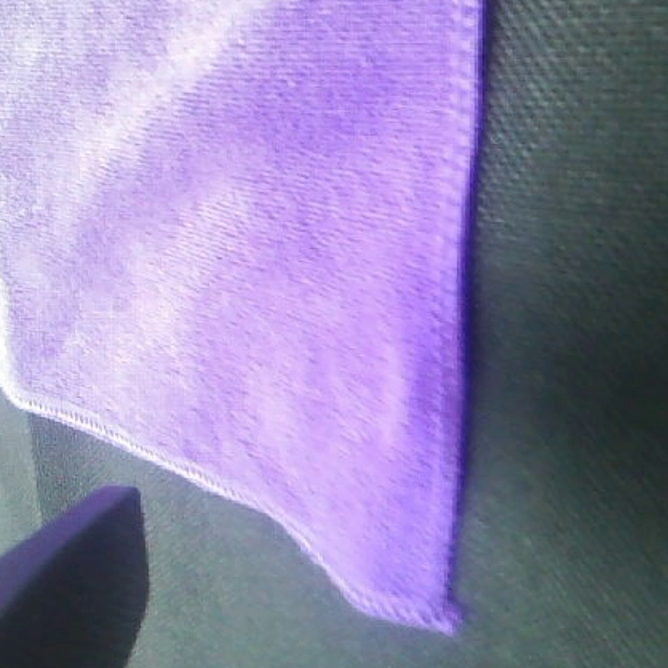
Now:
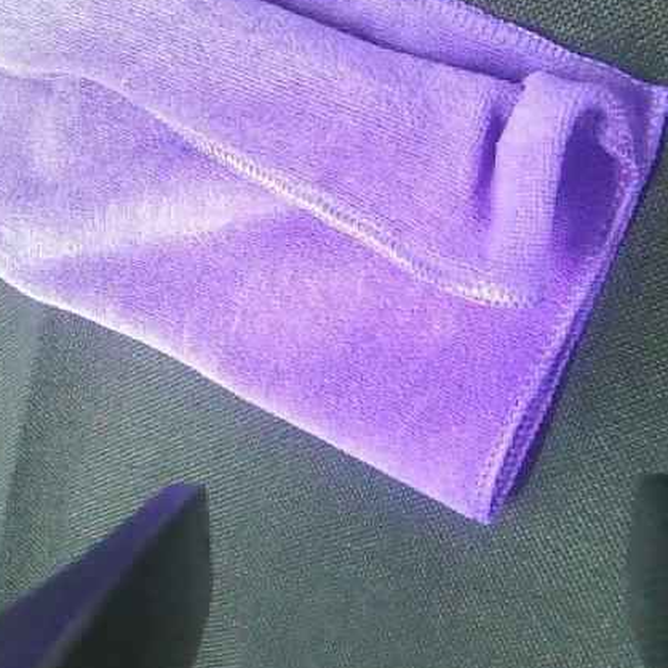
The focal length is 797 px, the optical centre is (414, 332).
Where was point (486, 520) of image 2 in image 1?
moved
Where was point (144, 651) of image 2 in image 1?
on the gripper
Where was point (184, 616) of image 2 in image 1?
on the gripper
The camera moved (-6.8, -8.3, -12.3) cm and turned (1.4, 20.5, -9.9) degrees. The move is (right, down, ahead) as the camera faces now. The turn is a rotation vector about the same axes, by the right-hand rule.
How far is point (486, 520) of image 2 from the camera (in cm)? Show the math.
In image 1: it moved, so can't triangulate
Depth by eye ≈ 23.2 cm
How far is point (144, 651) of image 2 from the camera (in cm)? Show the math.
In image 1: it moves with the camera, so can't triangulate
Depth by eye ≈ 9.5 cm
